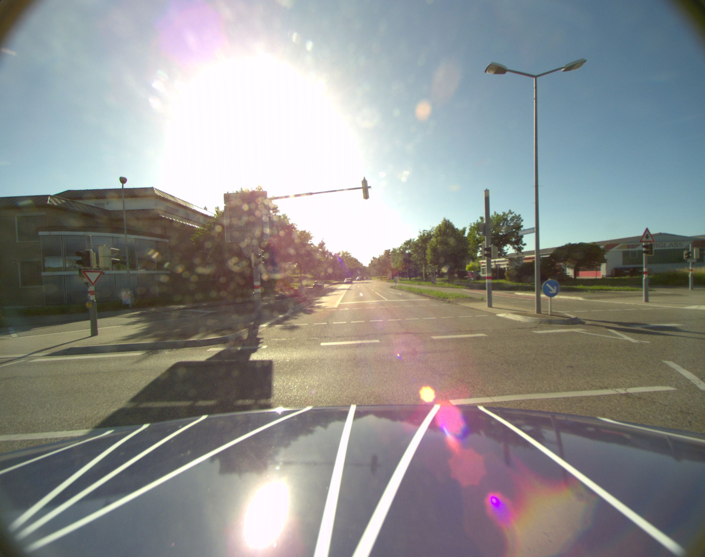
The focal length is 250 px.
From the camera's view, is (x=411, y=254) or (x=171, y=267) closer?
(x=171, y=267)

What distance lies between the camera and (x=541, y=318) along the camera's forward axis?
8.69 metres

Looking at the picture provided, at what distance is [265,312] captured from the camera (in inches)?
522

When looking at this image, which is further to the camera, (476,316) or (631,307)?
(631,307)

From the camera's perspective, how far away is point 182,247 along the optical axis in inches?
1127

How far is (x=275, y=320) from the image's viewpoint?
36.4ft

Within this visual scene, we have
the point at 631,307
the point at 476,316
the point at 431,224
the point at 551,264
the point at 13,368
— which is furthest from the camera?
the point at 431,224

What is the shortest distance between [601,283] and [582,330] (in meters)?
25.1

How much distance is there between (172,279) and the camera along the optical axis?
26.8 meters

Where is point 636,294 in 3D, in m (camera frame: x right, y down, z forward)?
(19.88, 0.91, 17.39)

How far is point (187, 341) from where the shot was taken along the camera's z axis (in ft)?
22.9

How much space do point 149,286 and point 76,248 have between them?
5601 millimetres

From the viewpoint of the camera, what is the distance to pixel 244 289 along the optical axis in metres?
29.5

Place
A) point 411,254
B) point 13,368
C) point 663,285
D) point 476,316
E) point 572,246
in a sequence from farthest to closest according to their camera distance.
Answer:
point 411,254 > point 572,246 > point 663,285 > point 476,316 > point 13,368

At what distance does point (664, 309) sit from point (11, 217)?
142 ft

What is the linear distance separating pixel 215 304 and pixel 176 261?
12.3 meters

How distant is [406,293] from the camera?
24023 millimetres

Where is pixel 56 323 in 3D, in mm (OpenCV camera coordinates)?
(-15585, 2201, 12988)

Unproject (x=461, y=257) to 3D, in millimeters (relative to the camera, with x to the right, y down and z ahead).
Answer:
(14923, -3349, 34365)

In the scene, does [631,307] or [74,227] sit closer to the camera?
[631,307]

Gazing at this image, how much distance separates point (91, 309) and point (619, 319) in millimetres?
27831

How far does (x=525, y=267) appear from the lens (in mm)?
31740

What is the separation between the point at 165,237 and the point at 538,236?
3075 centimetres
